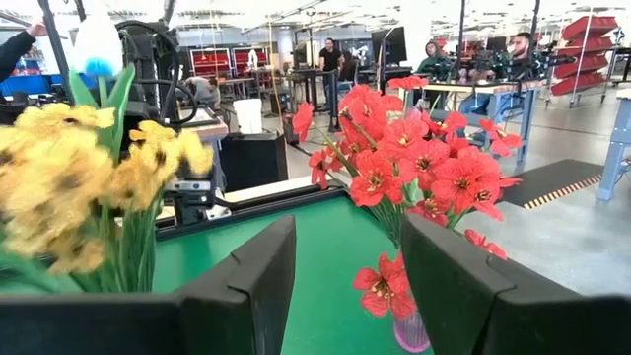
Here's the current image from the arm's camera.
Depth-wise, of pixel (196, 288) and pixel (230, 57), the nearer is pixel (196, 288).
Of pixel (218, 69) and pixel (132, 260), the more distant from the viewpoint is pixel (218, 69).
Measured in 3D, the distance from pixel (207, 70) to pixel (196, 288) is 5.2 m.
